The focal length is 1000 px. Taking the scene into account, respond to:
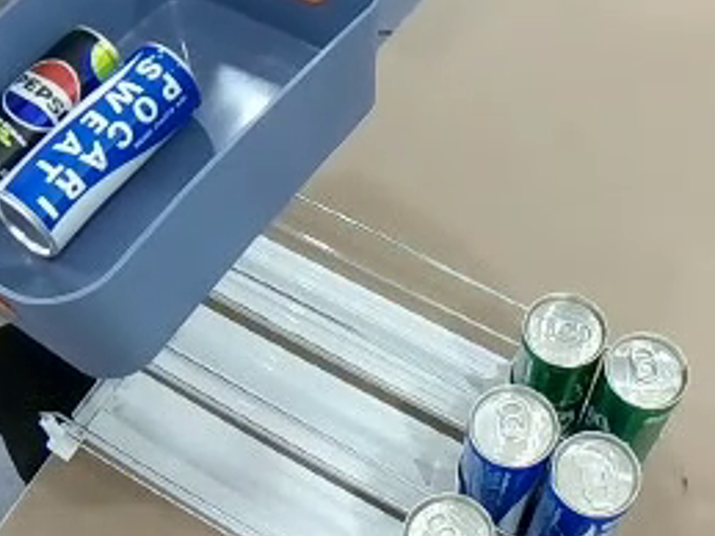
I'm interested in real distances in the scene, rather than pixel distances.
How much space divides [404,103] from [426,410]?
0.30 meters

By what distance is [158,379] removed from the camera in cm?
72.3

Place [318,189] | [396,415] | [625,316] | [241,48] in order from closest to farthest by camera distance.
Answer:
[241,48]
[396,415]
[625,316]
[318,189]

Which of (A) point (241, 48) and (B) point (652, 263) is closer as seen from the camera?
(A) point (241, 48)

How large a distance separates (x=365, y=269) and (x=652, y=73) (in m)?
0.35

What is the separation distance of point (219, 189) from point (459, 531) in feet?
0.74

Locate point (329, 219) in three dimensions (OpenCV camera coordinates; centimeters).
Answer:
(-2.3, -3.9, 80.8)

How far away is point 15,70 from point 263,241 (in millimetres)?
274

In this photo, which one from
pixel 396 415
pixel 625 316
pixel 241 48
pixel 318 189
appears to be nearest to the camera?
pixel 241 48

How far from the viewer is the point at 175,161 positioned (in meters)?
0.58

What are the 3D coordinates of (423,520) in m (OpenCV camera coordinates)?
(0.036, 0.140, 0.541)

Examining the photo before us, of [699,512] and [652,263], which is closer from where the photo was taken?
[699,512]

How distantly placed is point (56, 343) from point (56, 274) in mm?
67

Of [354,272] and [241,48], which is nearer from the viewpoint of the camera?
[241,48]

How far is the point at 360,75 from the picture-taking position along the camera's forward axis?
57.0 centimetres

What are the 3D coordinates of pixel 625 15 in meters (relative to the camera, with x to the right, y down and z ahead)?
(0.261, -0.254, 0.943)

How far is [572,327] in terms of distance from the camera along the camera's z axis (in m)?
0.58

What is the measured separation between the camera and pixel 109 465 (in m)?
0.69

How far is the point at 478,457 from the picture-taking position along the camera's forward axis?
0.55 metres

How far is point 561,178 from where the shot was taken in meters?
0.83

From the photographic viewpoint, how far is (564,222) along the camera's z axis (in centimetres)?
80.1

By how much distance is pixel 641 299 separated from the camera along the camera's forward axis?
0.76 meters

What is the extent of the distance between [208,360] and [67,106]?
0.25 meters
